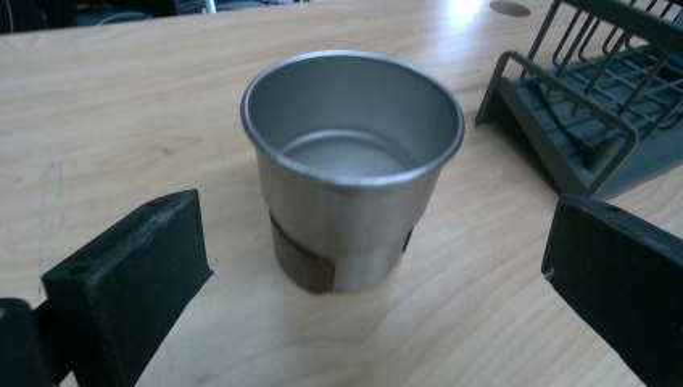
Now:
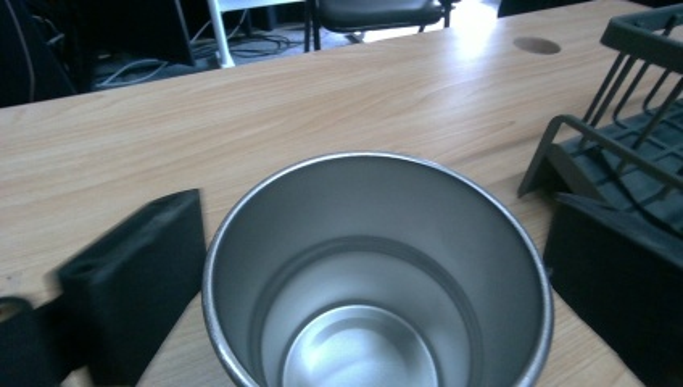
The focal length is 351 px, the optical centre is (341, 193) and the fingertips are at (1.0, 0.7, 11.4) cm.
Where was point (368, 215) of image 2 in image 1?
[351, 104]
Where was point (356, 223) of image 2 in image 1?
[342, 110]
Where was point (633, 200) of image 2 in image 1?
[559, 123]
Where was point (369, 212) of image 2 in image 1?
[352, 101]
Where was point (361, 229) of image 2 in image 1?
[345, 116]
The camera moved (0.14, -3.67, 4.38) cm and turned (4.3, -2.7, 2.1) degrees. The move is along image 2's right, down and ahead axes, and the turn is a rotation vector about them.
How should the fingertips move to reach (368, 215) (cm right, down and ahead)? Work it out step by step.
Same point in image 1: (351, 104)
Lens distortion: small
With the camera's turn undone = (351, 104) rotated by (-4.3, 2.7, -2.1) degrees = (365, 131)
Parallax in y = 131 - 215 = -84 px
Pixels from centre = 131 - 193 = -62 px
Depth = (focal length · move down - pixels from centre · move ahead) / parallax = (351 · (-3.67) - (-62) · 4.38) / (-84) = (-1288.17 - (-271.56)) / (-84) = -1016.61 / (-84) = 12.1 cm
Right of the camera = (x - centre x) · depth / focal length = (368 - 341) · 12.1 / 351 = 0.9 cm
Down from the camera = (y - centre y) · depth / focal length = (215 - 193) · 12.1 / 351 = 0.8 cm
From the fingertips = (right, down, depth) - fingertips = (0.9, 0.8, 12.1) - (1.0, 0.7, 11.4) = (-0.1, 0.1, 0.7) cm
Between the fingers? maybe
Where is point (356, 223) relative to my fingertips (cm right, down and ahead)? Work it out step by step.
Same point in image 1: (342, 110)
Lens distortion: small
With the camera's turn undone = (342, 110) rotated by (-4.3, 2.7, -2.1) degrees = (356, 137)
Parallax in y = 137 - 223 = -86 px
Pixels from centre = 137 - 193 = -56 px
Depth = (focal length · move down - pixels from centre · move ahead) / parallax = (351 · (-3.67) - (-56) · 4.38) / (-86) = (-1288.17 - (-245.28)) / (-86) = -1042.89 / (-86) = 12.1 cm
Right of the camera = (x - centre x) · depth / focal length = (356 - 341) · 12.1 / 351 = 0.5 cm
Down from the camera = (y - centre y) · depth / focal length = (223 - 193) · 12.1 / 351 = 1.0 cm
From the fingertips = (right, down, depth) - fingertips = (0.5, 1.0, 12.1) - (1.0, 0.7, 11.4) = (-0.5, 0.3, 0.7) cm
Between the fingers? maybe
